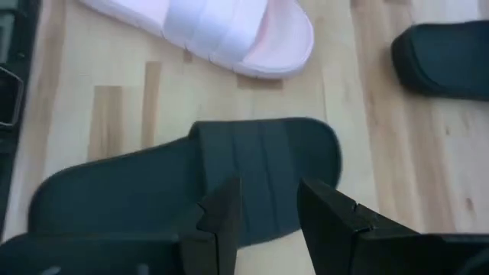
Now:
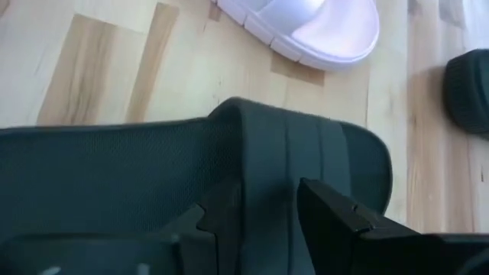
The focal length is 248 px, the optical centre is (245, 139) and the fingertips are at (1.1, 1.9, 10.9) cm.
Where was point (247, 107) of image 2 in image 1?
[203, 127]
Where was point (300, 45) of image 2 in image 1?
[253, 67]
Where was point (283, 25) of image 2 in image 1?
[235, 56]
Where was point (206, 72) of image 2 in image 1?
[190, 101]
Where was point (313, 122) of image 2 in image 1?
[255, 126]
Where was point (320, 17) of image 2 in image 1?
[265, 38]
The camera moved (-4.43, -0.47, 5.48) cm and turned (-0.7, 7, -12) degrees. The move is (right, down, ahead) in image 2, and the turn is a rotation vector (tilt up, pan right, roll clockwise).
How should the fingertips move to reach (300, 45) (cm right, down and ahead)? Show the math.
Same point in image 1: (253, 67)
Lens distortion: small
Corrected for the turn = (253, 67) rotated by (0.7, -7, 12) degrees = (238, 64)
Parallax in x = 238 - 300 = -62 px
Pixels from centre = 238 - 245 = -7 px
Depth = (focal length * move right - pixels from centre * move ahead) / parallax = (248 * (-4.43) - (-7) * 5.48) / (-62) = (-1098.64 - (-38.36)) / (-62) = -1060.28 / (-62) = 17.1 cm
Right of the camera = (x - centre x) * depth / focal length = (300 - 245) * 17.1 / 248 = 3.8 cm
Down from the camera = (y - centre y) * depth / focal length = (45 - 139) * 17.1 / 248 = -6.5 cm
From the fingertips = (right, down, depth) - fingertips = (3.8, -6.5, 17.1) - (1.1, 1.9, 10.9) = (2.7, -8.4, 6.2) cm
Between the fingers? no
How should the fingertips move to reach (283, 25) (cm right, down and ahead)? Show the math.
Same point in image 1: (235, 56)
Lens distortion: small
Corrected for the turn = (235, 56) rotated by (0.7, -7, 12) degrees = (223, 48)
Parallax in x = 223 - 283 = -60 px
Pixels from centre = 223 - 245 = -22 px
Depth = (focal length * move right - pixels from centre * move ahead) / parallax = (248 * (-4.43) - (-22) * 5.48) / (-60) = (-1098.64 - (-120.56)) / (-60) = -978.08 / (-60) = 16.3 cm
Right of the camera = (x - centre x) * depth / focal length = (283 - 245) * 16.3 / 248 = 2.5 cm
Down from the camera = (y - centre y) * depth / focal length = (25 - 139) * 16.3 / 248 = -7.5 cm
From the fingertips = (right, down, depth) - fingertips = (2.5, -7.5, 16.3) - (1.1, 1.9, 10.9) = (1.4, -9.4, 5.4) cm
Between the fingers? no
